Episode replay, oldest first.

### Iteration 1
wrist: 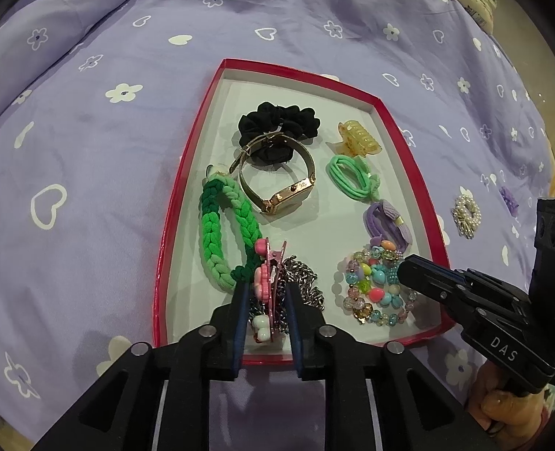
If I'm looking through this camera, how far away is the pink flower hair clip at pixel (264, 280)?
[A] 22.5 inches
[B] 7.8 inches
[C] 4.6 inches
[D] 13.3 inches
[C]

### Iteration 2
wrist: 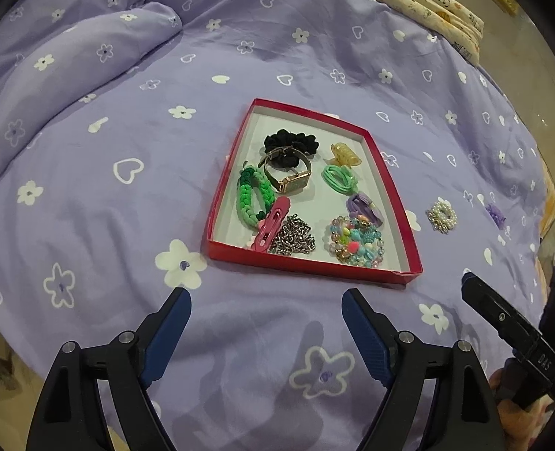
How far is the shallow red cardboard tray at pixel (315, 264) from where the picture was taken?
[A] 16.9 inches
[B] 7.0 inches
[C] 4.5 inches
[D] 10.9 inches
[B]
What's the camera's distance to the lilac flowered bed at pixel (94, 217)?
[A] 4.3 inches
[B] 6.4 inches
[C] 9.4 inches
[B]
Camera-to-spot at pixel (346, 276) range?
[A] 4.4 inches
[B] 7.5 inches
[B]

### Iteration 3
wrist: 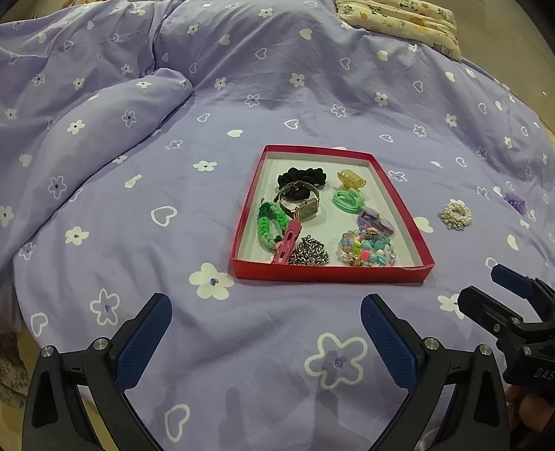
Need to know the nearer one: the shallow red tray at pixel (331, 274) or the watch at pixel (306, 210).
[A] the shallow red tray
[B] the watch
[A]
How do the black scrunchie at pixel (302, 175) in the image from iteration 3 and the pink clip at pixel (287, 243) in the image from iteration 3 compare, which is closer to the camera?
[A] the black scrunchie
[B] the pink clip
[B]
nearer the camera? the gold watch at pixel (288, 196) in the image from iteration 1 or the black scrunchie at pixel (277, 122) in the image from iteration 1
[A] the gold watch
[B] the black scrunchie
[A]

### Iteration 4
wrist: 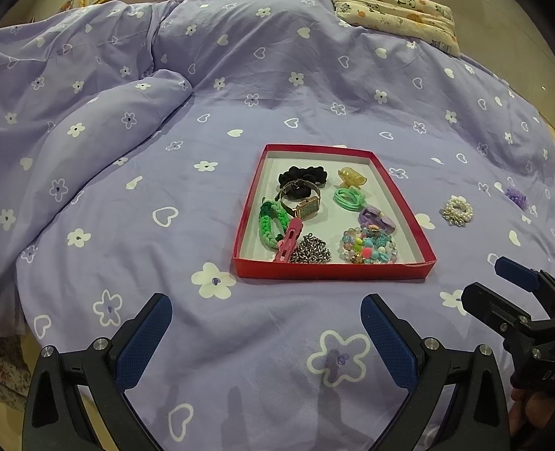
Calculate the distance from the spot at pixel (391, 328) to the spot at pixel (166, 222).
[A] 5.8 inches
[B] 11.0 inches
[B]
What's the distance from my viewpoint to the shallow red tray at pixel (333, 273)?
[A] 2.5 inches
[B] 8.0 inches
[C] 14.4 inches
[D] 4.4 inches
[B]
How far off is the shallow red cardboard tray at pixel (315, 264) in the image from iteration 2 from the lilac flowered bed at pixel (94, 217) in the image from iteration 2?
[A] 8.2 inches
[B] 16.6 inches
[A]
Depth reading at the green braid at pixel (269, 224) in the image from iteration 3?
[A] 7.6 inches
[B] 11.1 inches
[B]

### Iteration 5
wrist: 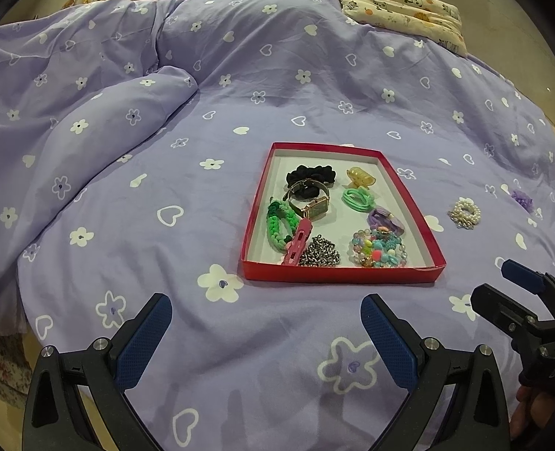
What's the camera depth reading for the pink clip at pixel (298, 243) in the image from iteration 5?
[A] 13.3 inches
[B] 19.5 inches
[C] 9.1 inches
[C]
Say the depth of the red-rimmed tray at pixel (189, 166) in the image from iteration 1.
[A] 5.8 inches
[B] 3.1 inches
[A]
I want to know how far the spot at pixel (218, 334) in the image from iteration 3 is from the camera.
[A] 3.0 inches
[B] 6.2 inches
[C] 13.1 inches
[B]
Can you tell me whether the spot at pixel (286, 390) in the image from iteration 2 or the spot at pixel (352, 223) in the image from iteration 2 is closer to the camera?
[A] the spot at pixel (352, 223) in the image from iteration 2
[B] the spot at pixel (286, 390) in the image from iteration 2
[B]
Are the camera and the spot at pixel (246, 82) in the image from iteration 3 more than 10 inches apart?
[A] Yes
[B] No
[A]
